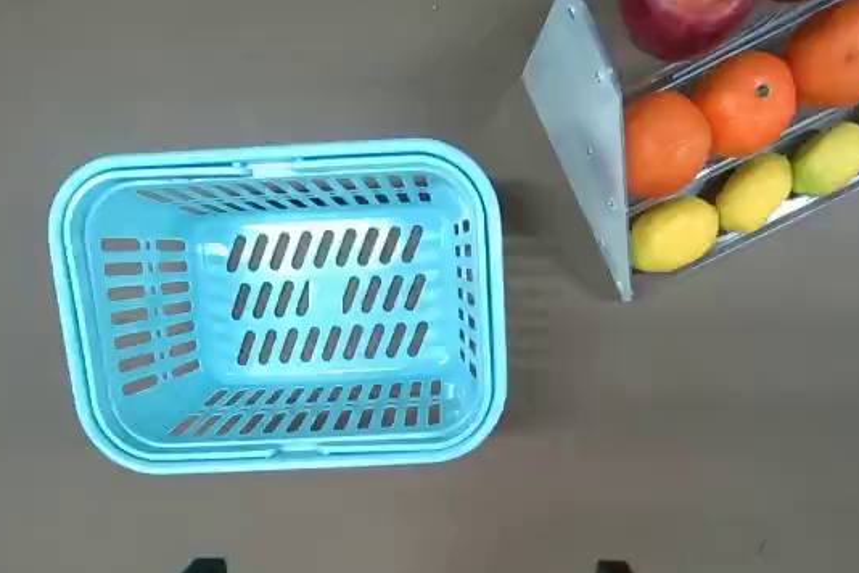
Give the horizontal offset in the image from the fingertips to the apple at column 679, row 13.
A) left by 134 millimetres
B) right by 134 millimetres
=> B
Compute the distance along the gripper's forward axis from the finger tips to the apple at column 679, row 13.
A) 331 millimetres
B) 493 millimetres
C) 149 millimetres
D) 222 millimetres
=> D
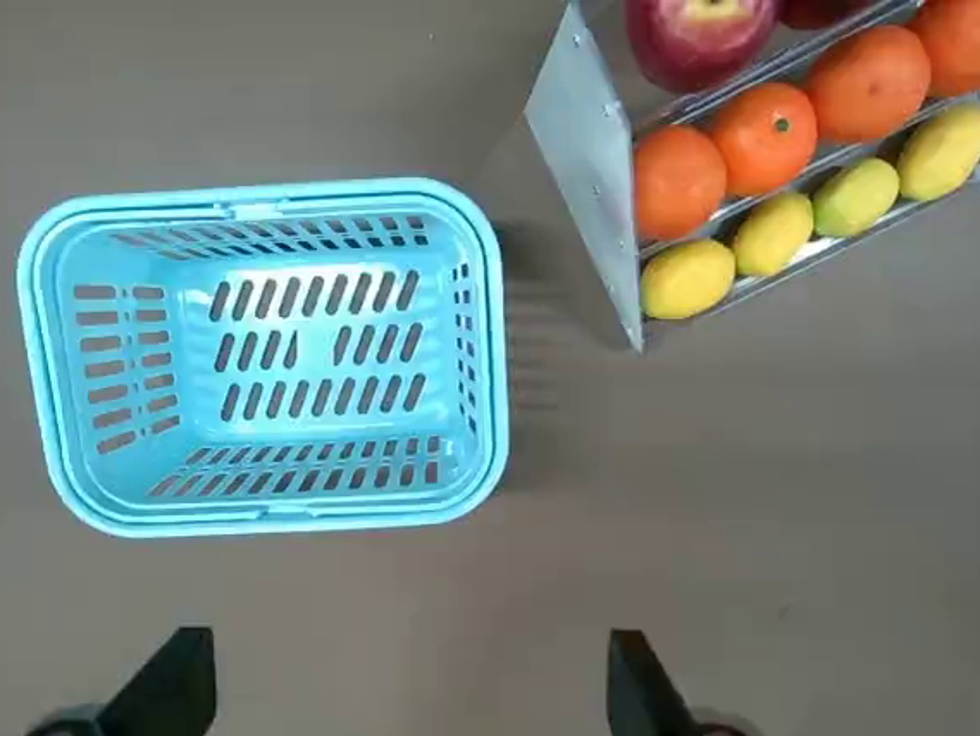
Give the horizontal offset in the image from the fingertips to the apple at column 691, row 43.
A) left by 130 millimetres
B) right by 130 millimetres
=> B
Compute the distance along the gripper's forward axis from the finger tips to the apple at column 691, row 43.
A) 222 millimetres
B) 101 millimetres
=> A
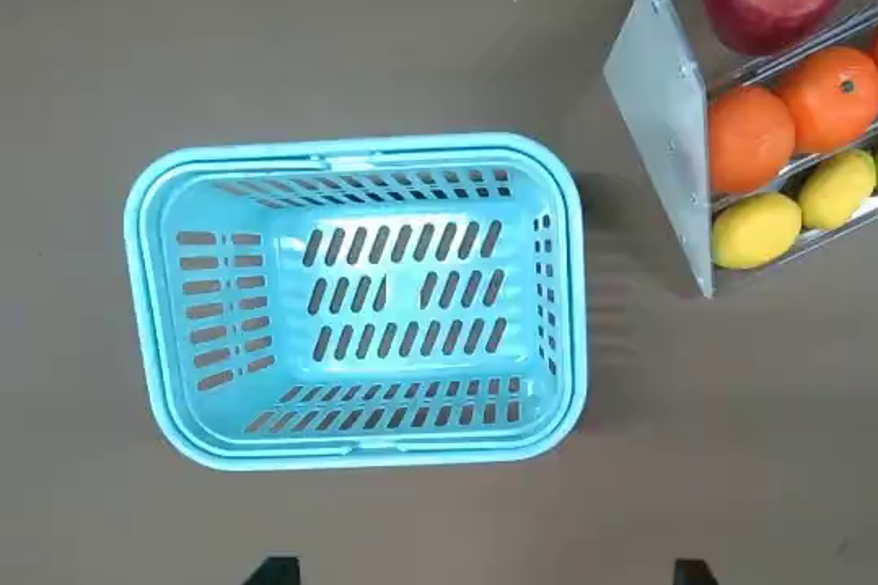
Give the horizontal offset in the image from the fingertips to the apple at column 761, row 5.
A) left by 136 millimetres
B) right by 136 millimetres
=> B
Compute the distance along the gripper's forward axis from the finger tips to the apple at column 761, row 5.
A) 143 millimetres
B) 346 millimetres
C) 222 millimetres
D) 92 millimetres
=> C
